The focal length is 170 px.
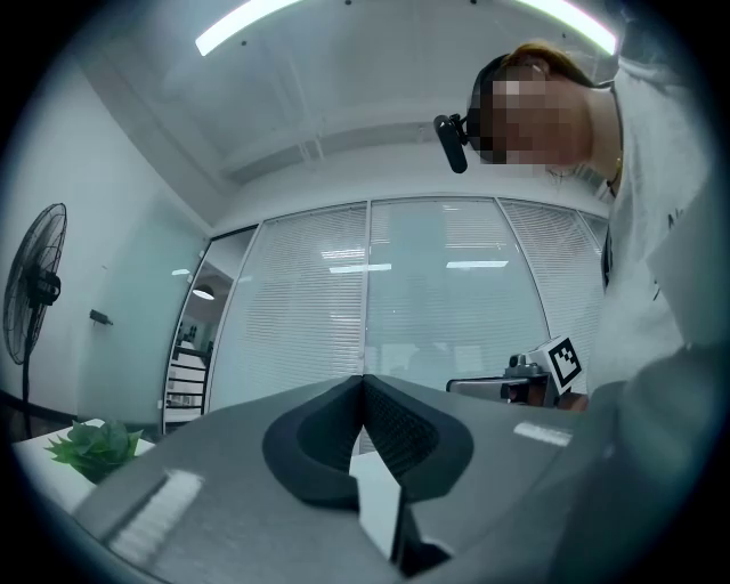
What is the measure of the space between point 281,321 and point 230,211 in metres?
1.94

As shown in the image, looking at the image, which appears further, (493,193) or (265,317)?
(493,193)

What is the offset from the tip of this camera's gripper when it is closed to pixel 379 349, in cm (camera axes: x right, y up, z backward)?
(6.0, -26.2, -76.4)

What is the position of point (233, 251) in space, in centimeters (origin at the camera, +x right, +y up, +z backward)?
(-146.3, 42.1, -159.5)

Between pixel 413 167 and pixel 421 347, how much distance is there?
5.618 ft

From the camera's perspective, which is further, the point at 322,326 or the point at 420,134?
the point at 420,134

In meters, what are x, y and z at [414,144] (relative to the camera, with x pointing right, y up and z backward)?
(0.616, 1.861, -1.767)

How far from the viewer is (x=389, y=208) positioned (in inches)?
51.62

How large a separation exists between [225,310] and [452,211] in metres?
1.97

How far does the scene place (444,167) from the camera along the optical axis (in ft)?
4.80

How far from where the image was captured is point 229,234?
163.9 centimetres

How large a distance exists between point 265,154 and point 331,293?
2.16 meters

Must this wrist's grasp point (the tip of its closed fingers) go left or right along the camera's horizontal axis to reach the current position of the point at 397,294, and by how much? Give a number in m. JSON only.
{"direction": "right", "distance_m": 0.173}

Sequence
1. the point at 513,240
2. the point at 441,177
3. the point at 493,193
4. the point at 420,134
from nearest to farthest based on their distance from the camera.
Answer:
1. the point at 513,240
2. the point at 493,193
3. the point at 441,177
4. the point at 420,134

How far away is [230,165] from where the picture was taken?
1.73m

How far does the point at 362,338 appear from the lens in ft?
2.97

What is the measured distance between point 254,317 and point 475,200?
1969mm

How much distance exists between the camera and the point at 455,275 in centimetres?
98.2

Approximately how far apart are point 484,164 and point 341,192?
1607 millimetres

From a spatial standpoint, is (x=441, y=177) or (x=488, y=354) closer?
(x=488, y=354)

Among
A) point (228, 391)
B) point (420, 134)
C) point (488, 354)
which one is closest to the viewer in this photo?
point (488, 354)

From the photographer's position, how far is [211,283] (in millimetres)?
2015

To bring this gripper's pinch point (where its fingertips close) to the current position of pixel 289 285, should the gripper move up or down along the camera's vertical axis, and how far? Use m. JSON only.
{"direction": "up", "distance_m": 0.081}

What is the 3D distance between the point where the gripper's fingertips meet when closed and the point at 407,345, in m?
0.82

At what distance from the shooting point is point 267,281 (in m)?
1.20

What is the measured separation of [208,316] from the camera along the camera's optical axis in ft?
6.56

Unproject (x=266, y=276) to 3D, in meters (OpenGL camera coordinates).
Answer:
(-0.775, 0.102, -1.223)
